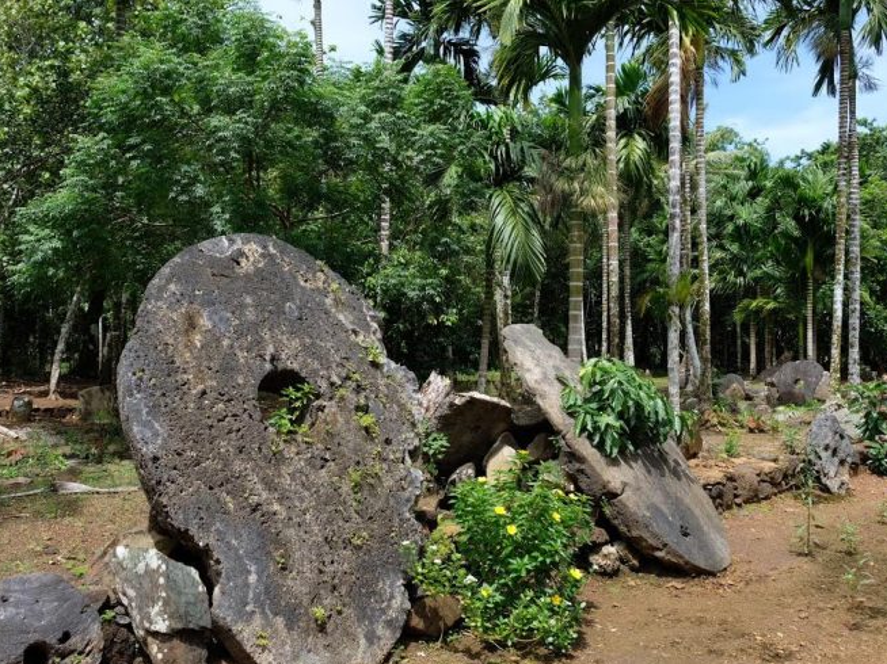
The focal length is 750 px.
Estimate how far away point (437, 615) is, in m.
4.902
